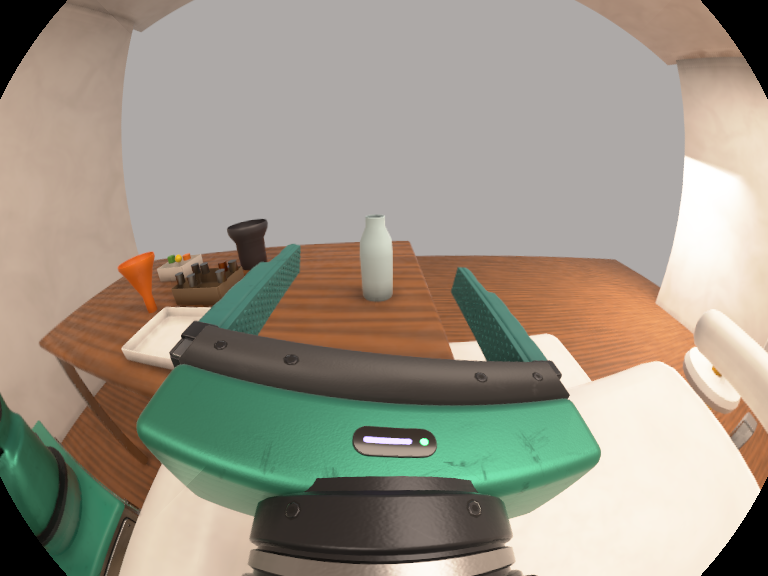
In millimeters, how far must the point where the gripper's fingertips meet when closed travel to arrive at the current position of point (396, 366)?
138

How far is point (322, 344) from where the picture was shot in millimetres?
429

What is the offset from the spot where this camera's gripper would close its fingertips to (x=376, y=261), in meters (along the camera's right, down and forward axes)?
(-0.011, -0.038, 0.309)

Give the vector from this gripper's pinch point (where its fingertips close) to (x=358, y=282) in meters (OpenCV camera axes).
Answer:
(-0.060, 0.002, 0.446)

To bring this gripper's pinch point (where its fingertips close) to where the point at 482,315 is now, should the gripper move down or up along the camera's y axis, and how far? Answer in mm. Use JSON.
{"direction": "down", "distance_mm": 33}

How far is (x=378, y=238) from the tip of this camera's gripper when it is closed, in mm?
307

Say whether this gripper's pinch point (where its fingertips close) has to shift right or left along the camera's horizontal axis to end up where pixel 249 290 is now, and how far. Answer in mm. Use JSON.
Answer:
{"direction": "left", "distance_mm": 64}

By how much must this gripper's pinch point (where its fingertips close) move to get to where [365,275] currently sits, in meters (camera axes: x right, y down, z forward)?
(-0.034, -0.011, 0.333)

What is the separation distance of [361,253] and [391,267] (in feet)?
0.231

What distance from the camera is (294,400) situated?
56 millimetres

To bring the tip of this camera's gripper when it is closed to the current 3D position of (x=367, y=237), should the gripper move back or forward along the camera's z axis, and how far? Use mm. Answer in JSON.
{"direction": "forward", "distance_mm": 299}

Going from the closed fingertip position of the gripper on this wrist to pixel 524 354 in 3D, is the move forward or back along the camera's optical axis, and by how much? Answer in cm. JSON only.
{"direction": "back", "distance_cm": 10.0}

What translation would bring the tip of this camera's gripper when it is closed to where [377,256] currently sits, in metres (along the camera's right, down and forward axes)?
(-0.009, -0.047, 0.305)

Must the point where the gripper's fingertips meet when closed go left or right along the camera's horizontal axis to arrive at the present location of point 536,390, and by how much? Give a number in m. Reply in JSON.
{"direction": "right", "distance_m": 0.055}

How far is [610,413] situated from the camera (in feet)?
1.006

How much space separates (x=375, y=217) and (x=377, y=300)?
0.178 meters

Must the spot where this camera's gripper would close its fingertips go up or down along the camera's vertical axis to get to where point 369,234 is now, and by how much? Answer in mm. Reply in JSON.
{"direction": "up", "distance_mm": 91}

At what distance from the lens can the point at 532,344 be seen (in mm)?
115

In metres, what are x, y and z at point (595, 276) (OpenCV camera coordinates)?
(2.748, -0.149, 2.562)

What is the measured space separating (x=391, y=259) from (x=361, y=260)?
0.063 meters
